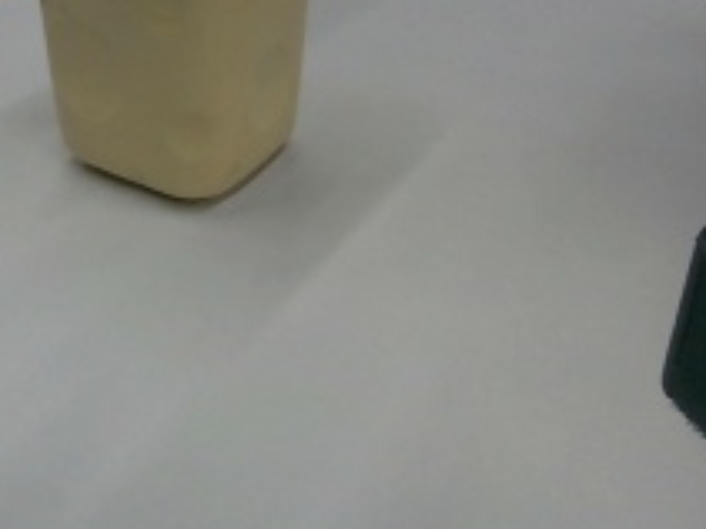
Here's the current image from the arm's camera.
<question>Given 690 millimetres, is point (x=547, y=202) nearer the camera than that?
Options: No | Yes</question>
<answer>Yes</answer>
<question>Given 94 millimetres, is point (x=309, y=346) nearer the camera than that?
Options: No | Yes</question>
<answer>No</answer>
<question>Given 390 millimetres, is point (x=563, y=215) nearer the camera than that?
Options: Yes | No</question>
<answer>Yes</answer>
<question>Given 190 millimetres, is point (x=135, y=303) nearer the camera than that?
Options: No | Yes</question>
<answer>No</answer>
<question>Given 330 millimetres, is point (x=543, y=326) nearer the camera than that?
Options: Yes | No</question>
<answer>Yes</answer>
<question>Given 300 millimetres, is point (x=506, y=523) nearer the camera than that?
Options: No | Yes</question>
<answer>Yes</answer>
